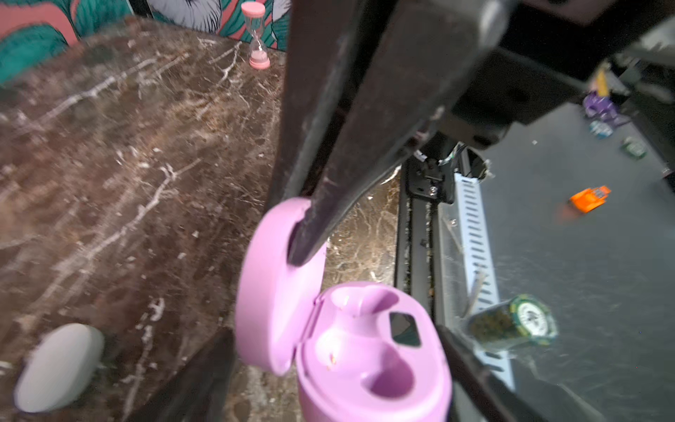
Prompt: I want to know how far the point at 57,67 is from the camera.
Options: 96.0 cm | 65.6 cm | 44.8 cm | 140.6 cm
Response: 44.8 cm

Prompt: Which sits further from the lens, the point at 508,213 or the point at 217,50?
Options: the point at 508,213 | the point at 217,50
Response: the point at 217,50

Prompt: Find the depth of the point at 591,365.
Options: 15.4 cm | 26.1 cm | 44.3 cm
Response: 26.1 cm

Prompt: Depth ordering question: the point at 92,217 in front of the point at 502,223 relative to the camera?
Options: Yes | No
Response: Yes

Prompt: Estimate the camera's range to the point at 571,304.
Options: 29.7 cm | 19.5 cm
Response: 29.7 cm

